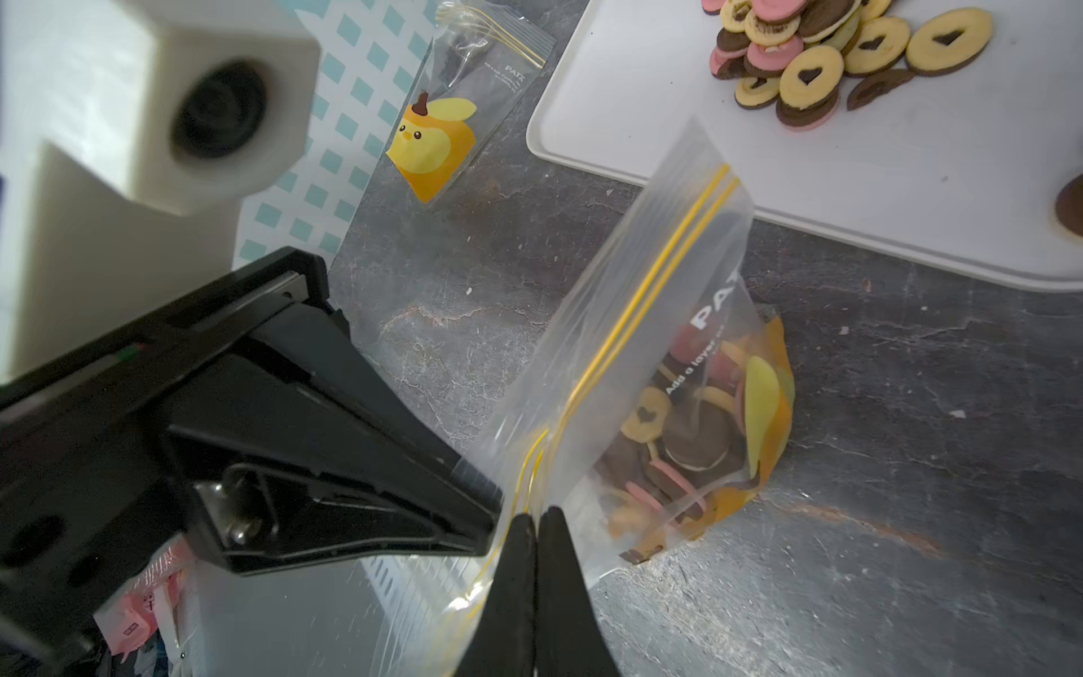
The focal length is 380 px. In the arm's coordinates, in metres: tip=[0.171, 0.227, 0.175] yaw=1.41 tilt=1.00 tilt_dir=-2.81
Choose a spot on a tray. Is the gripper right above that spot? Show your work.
Tray: pixel (930, 177)
Where the gripper would land: (702, 512)
Offset right in the image ≈ 0.136 m
Offset up in the image ≈ 0.151 m
Image right, in the arm's axes = (cos(yaw), sin(yaw)) = (cos(1.41), sin(1.41)) = (0.160, 0.987)
Image up, in the arm's axes = (-sin(yaw), cos(yaw)) = (-0.987, 0.160)
Move = offset right · image right + offset up · image up = 0.136 · (0.160, 0.987) + 0.151 · (-0.987, 0.160) = (-0.127, 0.158) m
New position = tip + move = (0.171, 0.227) + (-0.127, 0.158) = (0.044, 0.385) m
Distance to move = √((-0.127)² + 0.158²) = 0.203 m
Lined up (within 0.02 m)? 0.203 ≥ 0.02, so no
